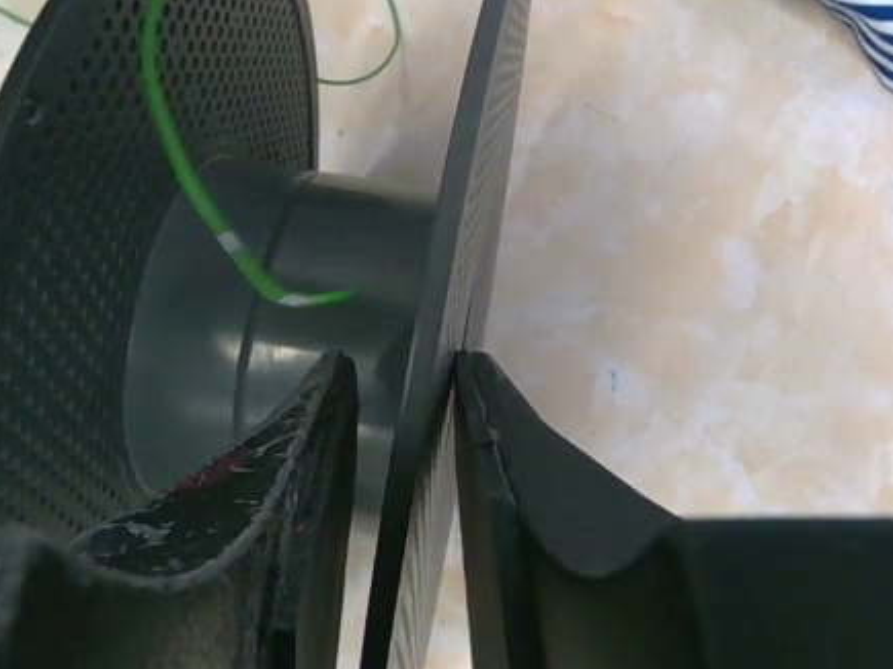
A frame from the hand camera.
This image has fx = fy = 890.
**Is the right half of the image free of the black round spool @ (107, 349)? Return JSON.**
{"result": "yes"}

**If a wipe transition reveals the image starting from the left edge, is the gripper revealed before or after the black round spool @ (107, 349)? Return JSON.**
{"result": "after"}

